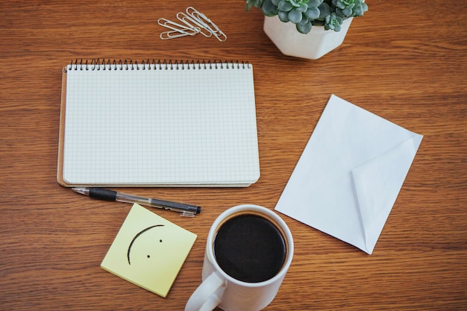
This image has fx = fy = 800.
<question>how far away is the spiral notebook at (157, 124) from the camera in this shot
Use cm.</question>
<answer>Its depth is about 92.0cm.</answer>
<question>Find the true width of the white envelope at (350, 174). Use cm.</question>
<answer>Around 11.8cm across.</answer>
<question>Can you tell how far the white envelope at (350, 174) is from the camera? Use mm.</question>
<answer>Close to 920mm.</answer>
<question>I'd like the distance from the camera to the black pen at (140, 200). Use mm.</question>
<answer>Close to 887mm.</answer>
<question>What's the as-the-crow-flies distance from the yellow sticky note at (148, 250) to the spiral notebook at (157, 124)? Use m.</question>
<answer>It comes to 0.150m.</answer>
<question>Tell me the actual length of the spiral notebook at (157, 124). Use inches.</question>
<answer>It comes to about 8.8in.</answer>
